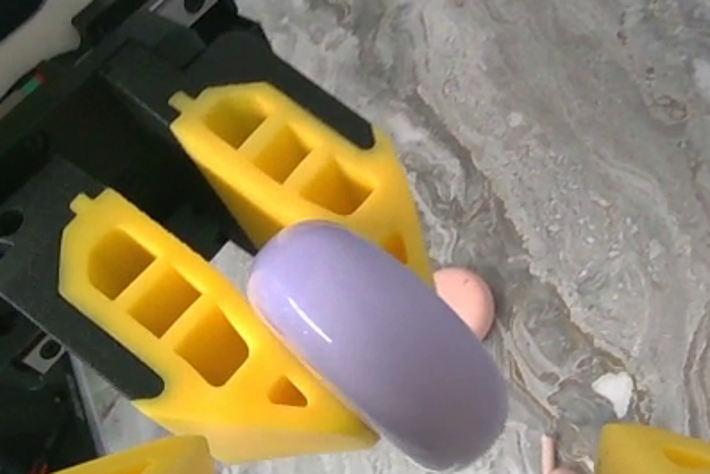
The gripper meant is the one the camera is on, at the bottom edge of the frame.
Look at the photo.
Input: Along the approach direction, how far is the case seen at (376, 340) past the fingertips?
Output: 0.5 in or so.
